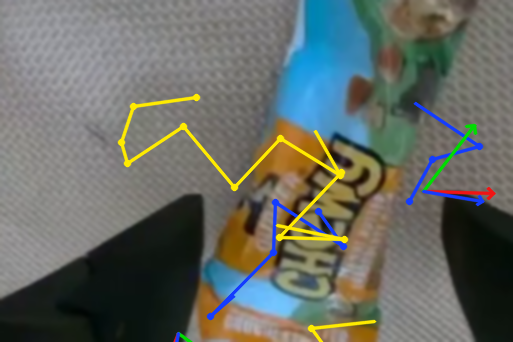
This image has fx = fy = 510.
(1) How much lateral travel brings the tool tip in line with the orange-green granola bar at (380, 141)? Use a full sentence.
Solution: The side offset from the fingertips to the orange-green granola bar at (380, 141) works out to 0.8 cm to the right.
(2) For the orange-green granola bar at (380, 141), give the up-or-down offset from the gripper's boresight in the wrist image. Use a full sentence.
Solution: In the wrist camera image, the vertical offset of the orange-green granola bar at (380, 141) from the gripper's pointing line is 2.2 cm up.
